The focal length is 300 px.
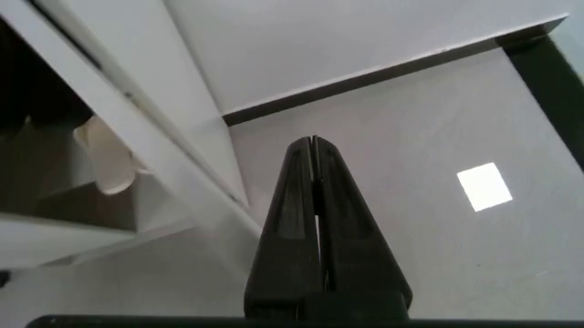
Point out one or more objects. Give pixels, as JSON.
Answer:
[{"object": "beige slipper", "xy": [105, 159]}, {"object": "door", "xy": [155, 82]}]

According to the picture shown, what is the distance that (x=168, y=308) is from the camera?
84.5 cm

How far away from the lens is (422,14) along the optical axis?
2.184 ft

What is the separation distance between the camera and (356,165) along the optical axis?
91.2 cm

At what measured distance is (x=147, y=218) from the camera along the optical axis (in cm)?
77.4

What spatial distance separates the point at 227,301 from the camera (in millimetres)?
830
